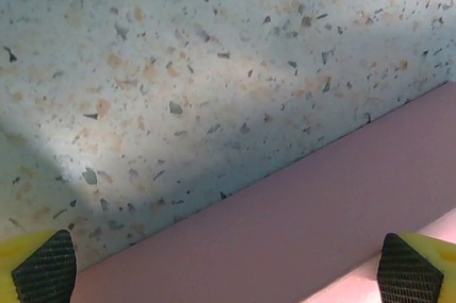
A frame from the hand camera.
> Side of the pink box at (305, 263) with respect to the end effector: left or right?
right
